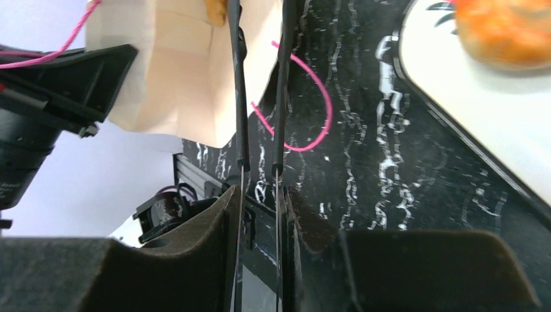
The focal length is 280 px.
With respect to the TCP, which is closer, the paper bag at x=177, y=97 or the croissant at x=503, y=26? That would be the croissant.
